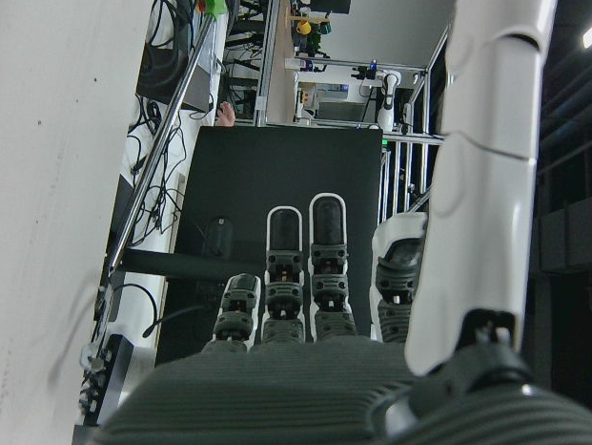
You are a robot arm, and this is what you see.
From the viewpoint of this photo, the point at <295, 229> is 22.4 cm away.
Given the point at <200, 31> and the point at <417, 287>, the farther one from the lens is the point at <200, 31>.
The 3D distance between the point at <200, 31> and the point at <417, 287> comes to 87.5 cm.
